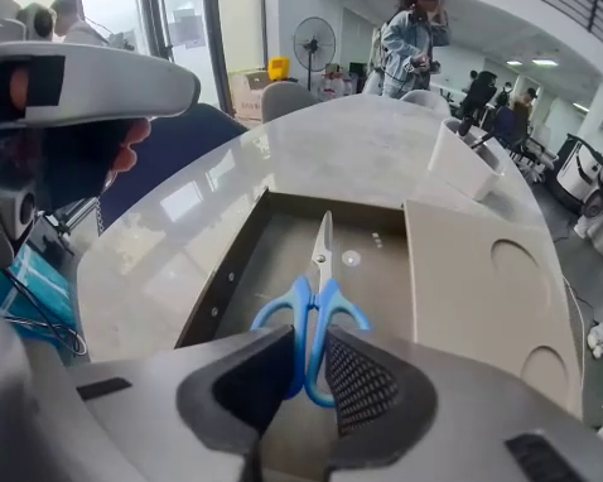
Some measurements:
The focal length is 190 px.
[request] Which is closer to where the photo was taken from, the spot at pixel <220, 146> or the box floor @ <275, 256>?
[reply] The box floor @ <275, 256> is the nearer one.
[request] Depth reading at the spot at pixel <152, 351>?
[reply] The camera is 132 millimetres from the spot at pixel <152, 351>.
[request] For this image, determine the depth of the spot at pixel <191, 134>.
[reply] 337 millimetres or so.
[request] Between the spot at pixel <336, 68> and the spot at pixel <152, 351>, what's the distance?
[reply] Straight line: 5418 millimetres.
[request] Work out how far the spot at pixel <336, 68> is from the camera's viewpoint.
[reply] That's 3483 millimetres.
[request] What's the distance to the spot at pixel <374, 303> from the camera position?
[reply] Estimated at 161 millimetres.
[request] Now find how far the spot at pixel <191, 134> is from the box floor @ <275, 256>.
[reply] About 343 millimetres, straight-line.
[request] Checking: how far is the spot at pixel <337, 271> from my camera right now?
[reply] The camera is 186 millimetres from the spot at pixel <337, 271>.
